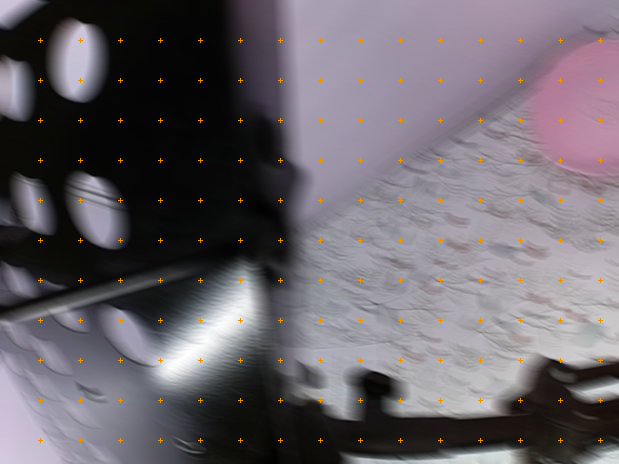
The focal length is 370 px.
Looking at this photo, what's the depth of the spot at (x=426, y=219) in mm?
Approx. 576 mm.

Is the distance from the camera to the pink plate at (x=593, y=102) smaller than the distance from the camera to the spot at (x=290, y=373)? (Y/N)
N.

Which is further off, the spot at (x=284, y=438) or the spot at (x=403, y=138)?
The spot at (x=403, y=138).

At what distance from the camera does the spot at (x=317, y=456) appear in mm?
Approx. 67 mm.

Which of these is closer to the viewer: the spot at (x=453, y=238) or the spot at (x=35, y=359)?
The spot at (x=35, y=359).

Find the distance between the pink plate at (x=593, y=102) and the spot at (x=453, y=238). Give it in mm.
Approx. 285 mm.

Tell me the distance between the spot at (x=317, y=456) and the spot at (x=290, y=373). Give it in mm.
Approx. 23 mm.

